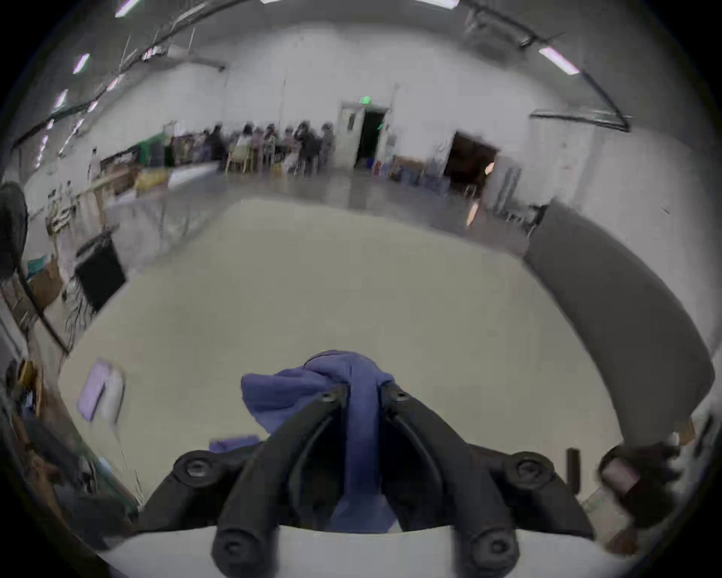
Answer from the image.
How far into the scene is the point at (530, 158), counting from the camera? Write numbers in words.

Sixteen feet

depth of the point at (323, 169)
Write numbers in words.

Sixteen feet

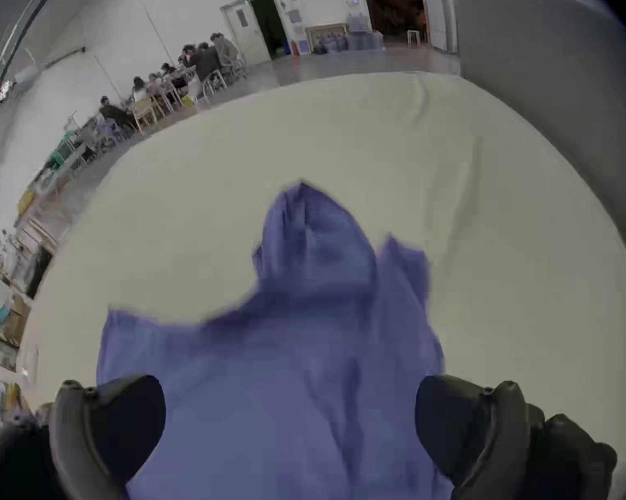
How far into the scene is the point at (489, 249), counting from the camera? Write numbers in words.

One foot

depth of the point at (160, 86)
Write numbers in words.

Eleven feet

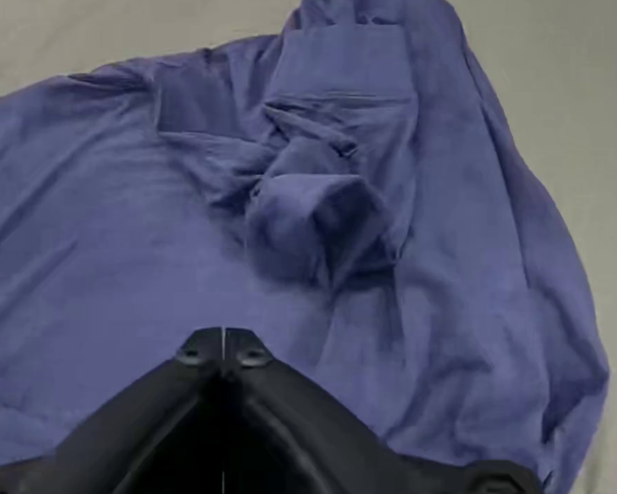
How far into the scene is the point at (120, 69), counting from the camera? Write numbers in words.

One foot

